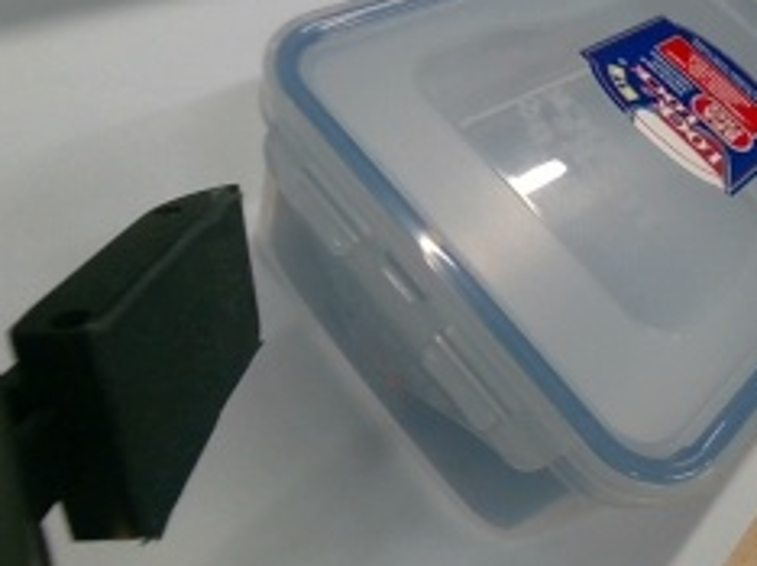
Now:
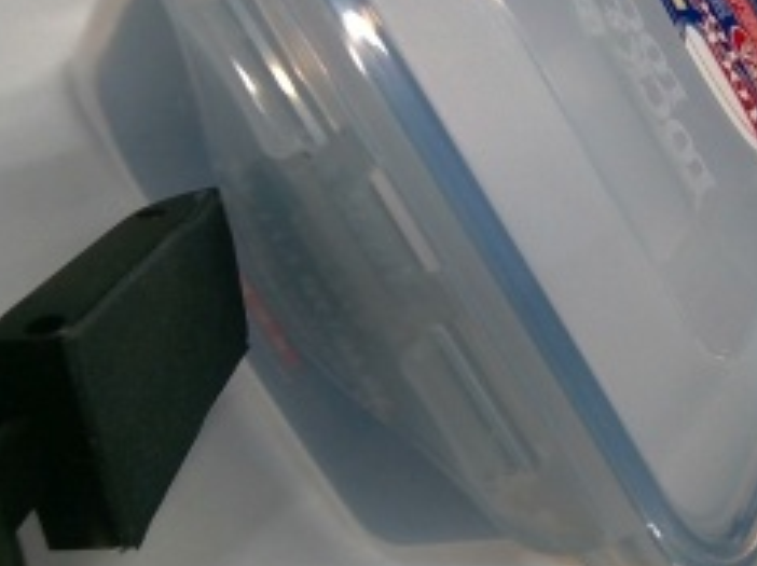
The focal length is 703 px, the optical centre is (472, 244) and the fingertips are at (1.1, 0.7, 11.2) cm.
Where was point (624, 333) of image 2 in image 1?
[574, 324]
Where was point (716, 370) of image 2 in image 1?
[663, 343]
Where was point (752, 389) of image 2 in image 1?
[703, 354]
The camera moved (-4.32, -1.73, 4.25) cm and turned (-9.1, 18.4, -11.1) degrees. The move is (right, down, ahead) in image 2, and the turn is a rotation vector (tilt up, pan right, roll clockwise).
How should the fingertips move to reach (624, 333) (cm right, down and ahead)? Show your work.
In image 1: (574, 324)
Lens distortion: small
With the camera's turn undone = (574, 324) rotated by (9.1, -18.4, 11.1) degrees = (341, 208)
Shift in x = 341 - 624 = -283 px
Pixels from centre = 341 - 472 = -131 px
Depth = (focal length × move right - pixels from centre × move ahead) / shift = (703 × (-4.32) - (-131) × 4.25) / (-283) = (-3036.96 - (-556.75)) / (-283) = -2480.21 / (-283) = 8.8 cm
Right of the camera = (x - centre x) × depth / focal length = (624 - 472) × 8.8 / 703 = 1.9 cm
Down from the camera = (y - centre y) × depth / focal length = (333 - 244) × 8.8 / 703 = 1.1 cm
Offset = (right, down, depth) - fingertips = (1.9, 1.1, 8.8) - (1.1, 0.7, 11.2) = (0.8, 0.4, -2.4) cm
Would closing now pinch that exact spot? yes
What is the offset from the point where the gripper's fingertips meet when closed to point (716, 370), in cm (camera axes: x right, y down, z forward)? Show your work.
In image 1: (663, 343)
Lens distortion: small
With the camera's turn undone = (663, 343) rotated by (9.1, -18.4, 11.1) degrees = (422, 241)
Shift in x = 422 - 716 = -294 px
Pixels from centre = 422 - 472 = -50 px
Depth = (focal length × move right - pixels from centre × move ahead) / shift = (703 × (-4.32) - (-50) × 4.25) / (-294) = (-3036.96 - (-212.5)) / (-294) = -2824.46 / (-294) = 9.6 cm
Right of the camera = (x - centre x) × depth / focal length = (716 - 472) × 9.6 / 703 = 3.3 cm
Down from the camera = (y - centre y) × depth / focal length = (370 - 244) × 9.6 / 703 = 1.7 cm
Offset = (right, down, depth) - fingertips = (3.3, 1.7, 9.6) - (1.1, 0.7, 11.2) = (2.2, 1.0, -1.6) cm
Would closing now pinch that exact spot? maybe
